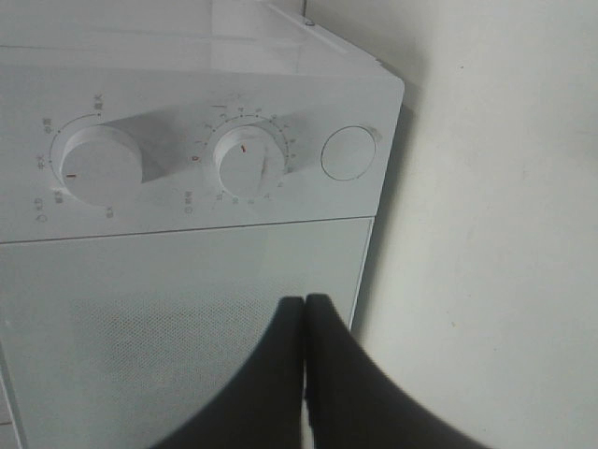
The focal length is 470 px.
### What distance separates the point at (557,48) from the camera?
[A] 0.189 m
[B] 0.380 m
A

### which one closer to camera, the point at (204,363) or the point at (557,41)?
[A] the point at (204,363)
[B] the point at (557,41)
B

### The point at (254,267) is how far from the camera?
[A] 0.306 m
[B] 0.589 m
A

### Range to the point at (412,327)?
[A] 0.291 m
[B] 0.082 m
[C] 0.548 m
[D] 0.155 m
A

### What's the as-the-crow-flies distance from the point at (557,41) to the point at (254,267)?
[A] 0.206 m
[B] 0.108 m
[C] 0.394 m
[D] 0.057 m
A

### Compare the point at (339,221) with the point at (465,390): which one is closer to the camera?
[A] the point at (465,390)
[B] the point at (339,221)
A

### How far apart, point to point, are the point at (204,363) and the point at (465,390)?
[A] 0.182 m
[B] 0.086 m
A

